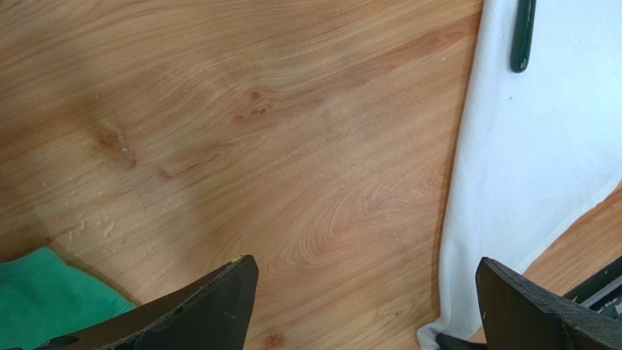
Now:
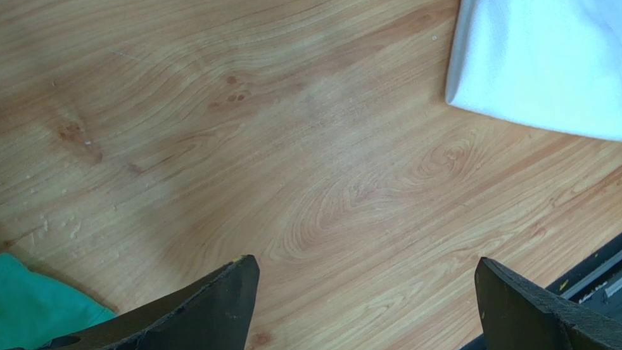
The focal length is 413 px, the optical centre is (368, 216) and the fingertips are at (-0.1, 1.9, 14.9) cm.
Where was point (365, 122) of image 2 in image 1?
[377, 136]
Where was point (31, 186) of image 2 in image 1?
[73, 187]
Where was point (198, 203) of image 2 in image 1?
[220, 208]
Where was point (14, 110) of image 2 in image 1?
[62, 119]
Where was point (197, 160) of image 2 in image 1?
[221, 168]
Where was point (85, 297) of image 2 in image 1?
[113, 292]
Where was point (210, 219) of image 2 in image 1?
[230, 224]
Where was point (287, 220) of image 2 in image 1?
[302, 226]
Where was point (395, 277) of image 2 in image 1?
[404, 285]
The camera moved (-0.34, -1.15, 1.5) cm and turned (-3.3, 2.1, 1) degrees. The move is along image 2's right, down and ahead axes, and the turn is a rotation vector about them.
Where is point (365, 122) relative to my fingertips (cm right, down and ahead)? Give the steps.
Match in image 1: (377, 136)
Lens distortion: small
Corrected for the turn = (377, 136) rotated by (3.3, -2.1, -1) degrees = (360, 111)
Shift in y = 111 - 122 = -11 px
Pixels from centre = 111 - 216 = -105 px
Depth = (focal length × move down - pixels from centre × move ahead) / shift = (413 × (-1.15) - (-105) × 1.5) / (-11) = (-474.95 - (-157.5)) / (-11) = -317.45 / (-11) = 28.9 cm
Right of the camera = (x - centre x) × depth / focal length = (365 - 368) × 28.9 / 413 = -0.2 cm
Down from the camera = (y - centre y) × depth / focal length = (122 - 216) × 28.9 / 413 = -6.6 cm
Offset = (right, down, depth) - fingertips = (-0.2, -6.6, 28.9) - (-0.1, 1.9, 14.9) = (-0.1, -8.5, 14.0) cm
Would the fingertips close on that exact spot? no
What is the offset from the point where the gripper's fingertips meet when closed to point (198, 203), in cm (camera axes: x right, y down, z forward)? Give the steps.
Match in image 1: (220, 208)
Lens distortion: small
Corrected for the turn = (220, 208) rotated by (3.3, -2.1, -1) degrees = (202, 187)
Shift in y = 187 - 203 = -16 px
Pixels from centre = 187 - 216 = -29 px
Depth = (focal length × move down - pixels from centre × move ahead) / shift = (413 × (-1.15) - (-29) × 1.5) / (-16) = (-474.95 - (-43.5)) / (-16) = -431.45 / (-16) = 27.0 cm
Right of the camera = (x - centre x) × depth / focal length = (198 - 368) × 27.0 / 413 = -11.1 cm
Down from the camera = (y - centre y) × depth / focal length = (203 - 216) × 27.0 / 413 = -0.8 cm
Offset = (right, down, depth) - fingertips = (-11.1, -0.8, 27.0) - (-0.1, 1.9, 14.9) = (-11.0, -2.7, 12.1) cm
Would the fingertips close on that exact spot? no
